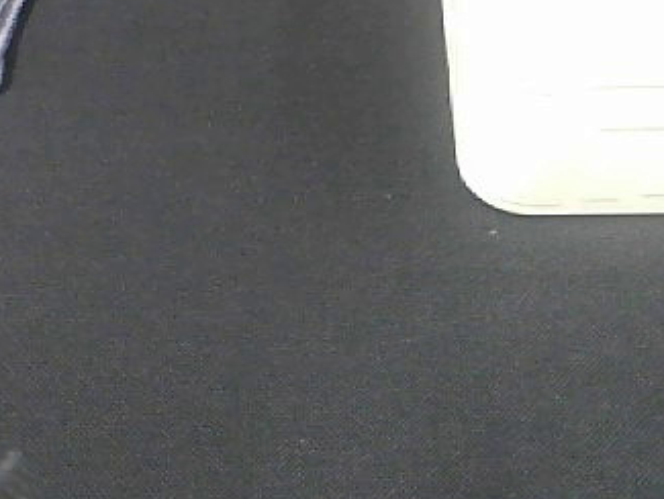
Can you tell if point 389,5 is closer to the camera than point 205,303? No
Estimate how far from the lens point 462,140 is. Give it in m. Roughly 0.460 m
Which one is farther, camera-wise: point 270,23 or point 595,101? Point 270,23
Determine whether point 303,326 is located at a distance greater than 0.19 m from the camera. Yes
how far away is point 595,101 from point 205,303
Give it in m. Roughly 0.182 m
How far away does point 62,144 sit from the point where this was shot? Give it in m. Roughly 0.506 m
